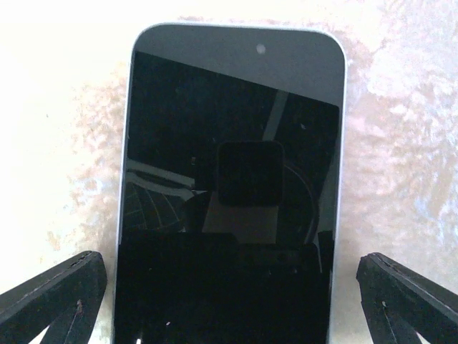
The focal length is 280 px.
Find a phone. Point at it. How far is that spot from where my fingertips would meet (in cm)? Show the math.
Where the fingertips would meet: at (231, 268), depth ≈ 9.6 cm
Phone: at (232, 140), depth ≈ 9.6 cm
Ahead = object depth − fingertip depth = 9.6 − 9.6 = 0.0 cm
Right of the fingertips ≈ 0.1 cm
Down from the fingertips ≈ -4.4 cm
Straight-line distance = √(ahead² + right² + down²) = √(0.0² + 0.1² + (-4.4)²) = 4.4 cm
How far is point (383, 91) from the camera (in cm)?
9.9
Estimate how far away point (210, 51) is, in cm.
9.8
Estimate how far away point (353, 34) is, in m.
0.100
